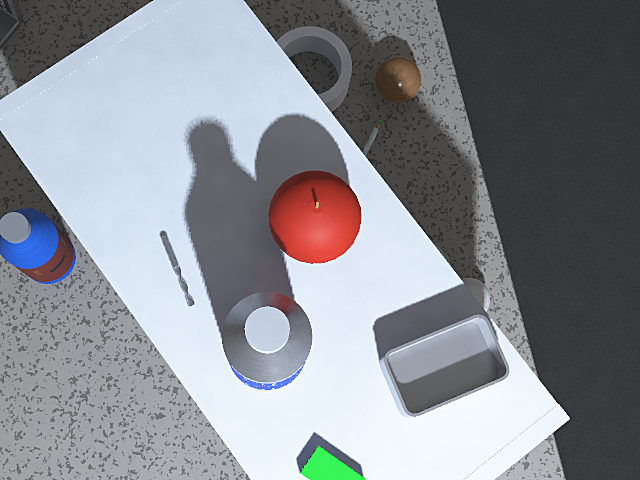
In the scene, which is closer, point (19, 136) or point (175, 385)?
point (19, 136)

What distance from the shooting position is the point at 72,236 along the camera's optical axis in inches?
46.28

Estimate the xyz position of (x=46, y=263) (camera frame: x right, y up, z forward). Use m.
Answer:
(-0.297, -0.025, 1.070)

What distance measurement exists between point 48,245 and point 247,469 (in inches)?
15.43

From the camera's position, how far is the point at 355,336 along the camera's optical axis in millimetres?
812

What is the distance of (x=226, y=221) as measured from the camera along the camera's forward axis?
82.6 cm

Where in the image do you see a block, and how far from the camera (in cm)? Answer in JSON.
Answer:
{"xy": [327, 467], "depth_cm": 77.6}

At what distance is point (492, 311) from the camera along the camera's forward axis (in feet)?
3.884

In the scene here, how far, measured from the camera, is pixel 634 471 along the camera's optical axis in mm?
2008

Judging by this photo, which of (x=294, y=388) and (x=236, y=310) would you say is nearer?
(x=236, y=310)

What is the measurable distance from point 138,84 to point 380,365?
31.5cm

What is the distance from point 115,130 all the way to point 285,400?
269 millimetres

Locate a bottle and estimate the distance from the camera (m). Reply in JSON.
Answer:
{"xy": [36, 246], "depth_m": 1.035}

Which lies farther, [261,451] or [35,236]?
[35,236]

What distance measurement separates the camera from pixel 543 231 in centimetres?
210.3

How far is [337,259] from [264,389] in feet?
0.413

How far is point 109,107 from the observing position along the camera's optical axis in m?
0.841

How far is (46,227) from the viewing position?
3.435 feet

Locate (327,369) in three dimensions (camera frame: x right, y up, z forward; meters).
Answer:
(0.006, -0.106, 0.805)
